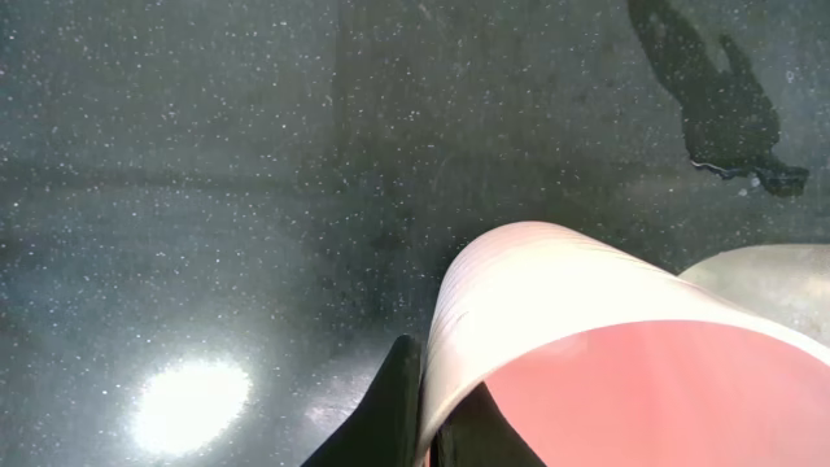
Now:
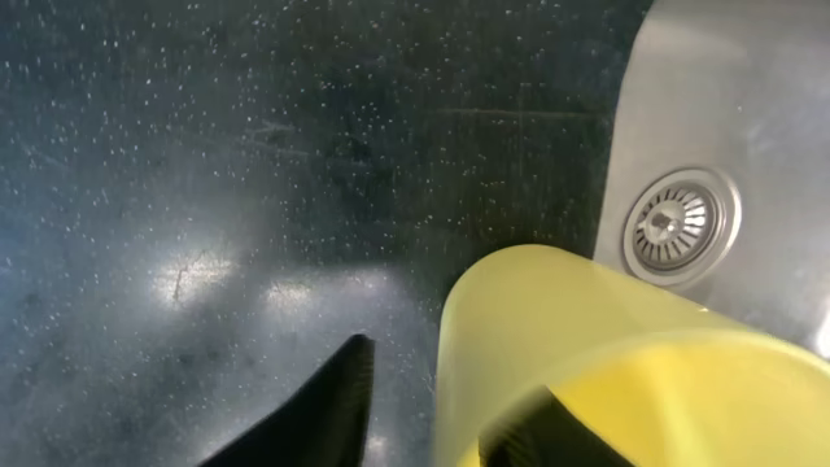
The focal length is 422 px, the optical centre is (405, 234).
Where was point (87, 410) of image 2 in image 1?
out of view
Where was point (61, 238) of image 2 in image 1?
out of view
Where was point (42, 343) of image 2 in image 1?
out of view
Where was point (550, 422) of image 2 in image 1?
on the gripper
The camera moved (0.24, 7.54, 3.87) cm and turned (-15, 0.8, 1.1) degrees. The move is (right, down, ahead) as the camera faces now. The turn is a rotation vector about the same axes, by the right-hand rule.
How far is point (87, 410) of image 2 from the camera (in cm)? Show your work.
Same point in image 1: out of view, so can't triangulate
Depth by eye ~ 13.3 cm
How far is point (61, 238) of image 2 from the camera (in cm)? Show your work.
Same point in image 1: out of view, so can't triangulate
Depth by eye ~ 11.9 cm
